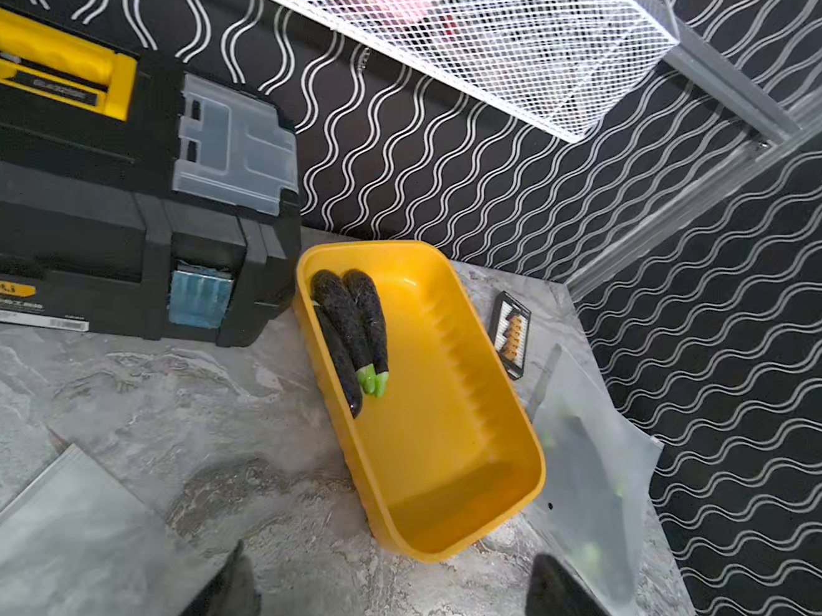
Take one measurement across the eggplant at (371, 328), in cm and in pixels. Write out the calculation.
Actual span ~ 14.8 cm
Edges: (356, 269), (386, 381)
Span in pixels = sqrt((386 - 356)**2 + (381 - 269)**2) = 116 px
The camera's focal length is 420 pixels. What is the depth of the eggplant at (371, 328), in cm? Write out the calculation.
Distance from the camera = focal length * actual span / span in pixels = 420 * 14.8 / 116 = 53.6 cm
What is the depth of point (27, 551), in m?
0.317
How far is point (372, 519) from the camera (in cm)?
43.3
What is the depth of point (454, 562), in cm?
48.7
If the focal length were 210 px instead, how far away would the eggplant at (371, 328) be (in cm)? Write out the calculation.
Distance from the camera = focal length * actual span / span in pixels = 210 * 14.8 / 116 = 26.8 cm
